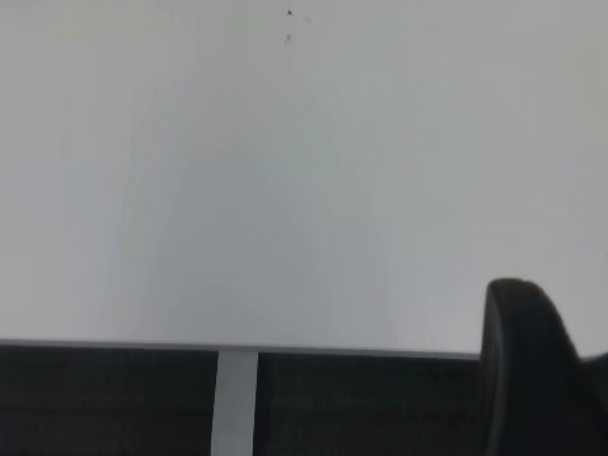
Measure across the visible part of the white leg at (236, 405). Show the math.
Real size ~ 6.0 cm
Endpoints: (214, 404), (254, 406)
Size in pixels = sqrt((254 - 214)**2 + (406 - 404)**2) = 40 px
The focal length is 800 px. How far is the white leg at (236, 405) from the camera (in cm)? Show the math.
Depth = focal length * real size / size in pixels = 800 * 6.0 / 40 = 120.0 cm
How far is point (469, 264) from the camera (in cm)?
48.2
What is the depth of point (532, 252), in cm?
48.6
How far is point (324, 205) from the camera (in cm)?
49.7
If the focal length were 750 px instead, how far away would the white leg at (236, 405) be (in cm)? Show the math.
Depth = focal length * real size / size in pixels = 750 * 6.0 / 40 = 112.5 cm
